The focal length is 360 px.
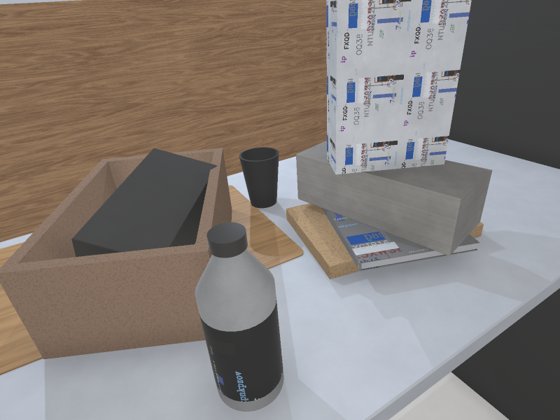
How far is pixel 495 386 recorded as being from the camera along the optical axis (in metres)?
1.040

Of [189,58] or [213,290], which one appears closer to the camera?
[213,290]

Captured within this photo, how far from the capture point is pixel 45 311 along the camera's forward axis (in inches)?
14.46

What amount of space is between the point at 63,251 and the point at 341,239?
1.175ft

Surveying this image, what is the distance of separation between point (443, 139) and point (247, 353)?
1.222ft

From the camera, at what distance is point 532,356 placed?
91.1cm

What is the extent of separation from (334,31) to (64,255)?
0.416m

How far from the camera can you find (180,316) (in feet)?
1.268

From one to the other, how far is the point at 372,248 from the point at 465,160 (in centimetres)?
45.9

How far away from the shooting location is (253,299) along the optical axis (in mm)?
278

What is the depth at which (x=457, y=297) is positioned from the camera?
1.448 ft

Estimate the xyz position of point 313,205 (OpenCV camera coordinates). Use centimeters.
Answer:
(5.8, -0.8, 61.9)

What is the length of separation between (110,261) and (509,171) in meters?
0.750

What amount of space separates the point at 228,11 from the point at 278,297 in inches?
33.39

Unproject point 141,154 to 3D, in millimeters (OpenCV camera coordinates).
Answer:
(-386, -156, 1013)

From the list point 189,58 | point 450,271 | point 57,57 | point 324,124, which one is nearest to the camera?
point 450,271

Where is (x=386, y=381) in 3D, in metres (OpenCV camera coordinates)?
(0.102, 0.166, 0.350)

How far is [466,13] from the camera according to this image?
0.410m

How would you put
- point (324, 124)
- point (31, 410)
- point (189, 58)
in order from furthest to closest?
1. point (324, 124)
2. point (189, 58)
3. point (31, 410)

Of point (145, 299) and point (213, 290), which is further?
point (145, 299)

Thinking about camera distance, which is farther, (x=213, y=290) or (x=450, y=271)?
(x=450, y=271)

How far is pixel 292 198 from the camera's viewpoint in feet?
2.286

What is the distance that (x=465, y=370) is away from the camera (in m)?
1.123
